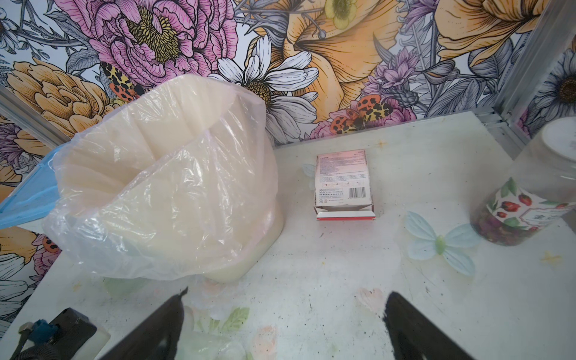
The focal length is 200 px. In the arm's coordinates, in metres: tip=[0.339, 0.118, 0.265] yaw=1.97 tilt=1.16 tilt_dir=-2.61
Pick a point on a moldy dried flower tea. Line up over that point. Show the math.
Moldy dried flower tea: pixel (498, 227)
Going straight down, the gripper lands at: (334, 342)
Error right in the picture ≈ 0.248 m
Error up in the picture ≈ 0.119 m
Picture right, in the arm's axes = (cos(yaw), sin(yaw)) = (cos(1.97), sin(1.97)) = (-0.389, 0.921)
Picture up, in the arm's axes = (-sin(yaw), cos(yaw)) = (-0.921, -0.389)
Move = error right · picture right + error up · picture up = 0.248 · (-0.389, 0.921) + 0.119 · (-0.921, -0.389) = (-0.206, 0.182) m
New position = tip + move = (0.339, 0.118) + (-0.206, 0.182) = (0.133, 0.300) m
Length of the move = √((-0.206)² + 0.182²) = 0.275 m
Lined up already (within 0.02 m)? 0.275 ≥ 0.02, so no
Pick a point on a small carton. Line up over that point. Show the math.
Small carton: pixel (343, 184)
Going straight down, the gripper lands at: (334, 342)
Error right in the picture ≈ 0.054 m
Error up in the picture ≈ 0.225 m
Picture right, in the arm's axes = (cos(yaw), sin(yaw)) = (cos(1.97), sin(1.97)) = (-0.389, 0.921)
Picture up, in the arm's axes = (-sin(yaw), cos(yaw)) = (-0.921, -0.389)
Move = error right · picture right + error up · picture up = 0.054 · (-0.389, 0.921) + 0.225 · (-0.921, -0.389) = (-0.228, -0.038) m
New position = tip + move = (0.339, 0.118) + (-0.228, -0.038) = (0.111, 0.080) m
Length of the move = √((-0.228)² + (-0.038)²) = 0.231 m
Lined up already (within 0.02 m)? 0.231 ≥ 0.02, so no
